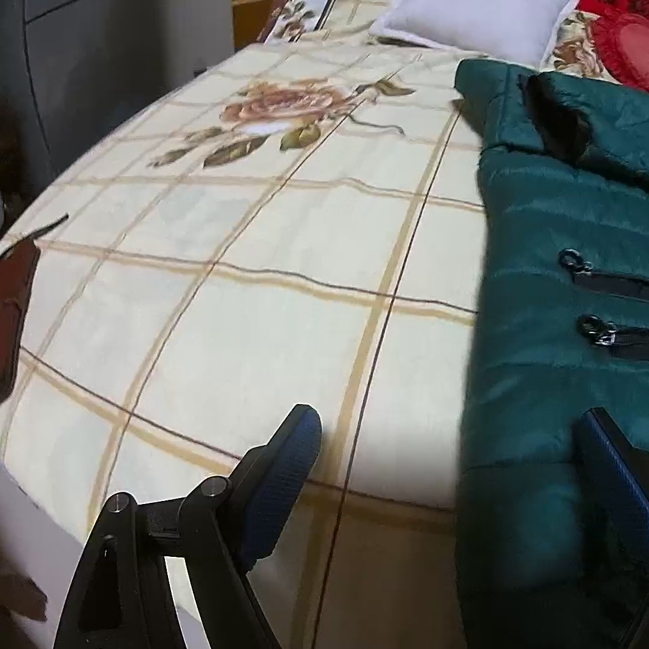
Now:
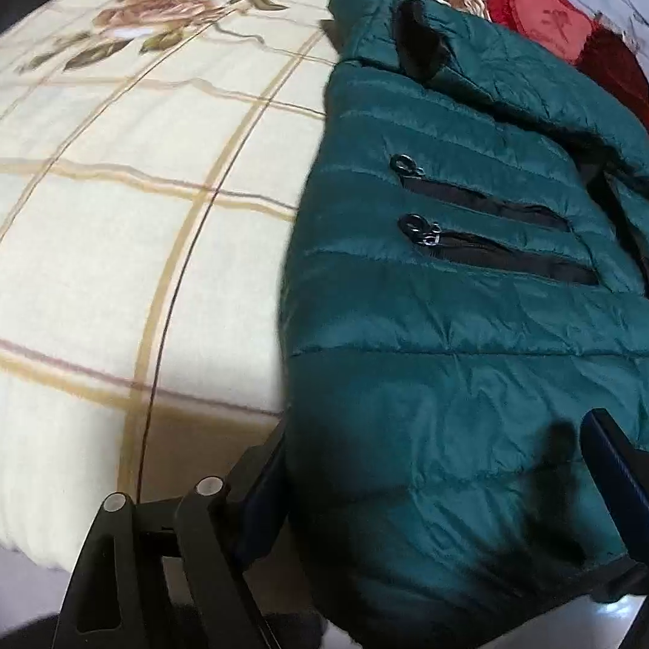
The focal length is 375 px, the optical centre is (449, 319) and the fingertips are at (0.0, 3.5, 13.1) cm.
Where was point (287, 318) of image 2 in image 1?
[475, 428]
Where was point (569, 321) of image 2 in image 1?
out of view
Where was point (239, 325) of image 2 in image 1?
[428, 433]
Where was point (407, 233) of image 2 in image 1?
[584, 335]
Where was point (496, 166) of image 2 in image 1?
out of view
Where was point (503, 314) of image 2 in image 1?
out of view
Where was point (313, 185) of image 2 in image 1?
[489, 290]
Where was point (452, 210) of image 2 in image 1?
[623, 303]
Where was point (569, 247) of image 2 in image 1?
out of view
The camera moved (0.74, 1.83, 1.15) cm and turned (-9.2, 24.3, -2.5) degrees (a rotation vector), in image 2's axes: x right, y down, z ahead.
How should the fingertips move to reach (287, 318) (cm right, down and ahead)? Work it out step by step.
Match in image 1: (475, 428)
Lens distortion: too large to triangulate
Depth ≈ 11.5 cm
Right of the camera ≈ -5.3 cm
Down from the camera ≈ 0.0 cm
From the fingertips = (right, down, depth) − fingertips = (-5.3, 0.0, 11.5) − (0.0, 3.5, 13.1) = (-5.3, -3.5, -1.6) cm
Between the fingers? no
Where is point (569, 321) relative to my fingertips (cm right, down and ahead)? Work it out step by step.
Match in image 1: out of view, so can't triangulate
Depth ≈ 15.8 cm
Right of the camera = (x − centre x) × depth ÷ focal length = (569 − 449) × 15.8 ÷ 375 = 5.1 cm
Down from the camera = (y − centre y) × depth ÷ focal length = (321 − 319) × 15.8 ÷ 375 = 0.1 cm
From the fingertips = (right, down, depth) − fingertips = (5.1, 0.1, 15.8) − (0.0, 3.5, 13.1) = (5.1, -3.4, 2.7) cm
Between the fingers? no
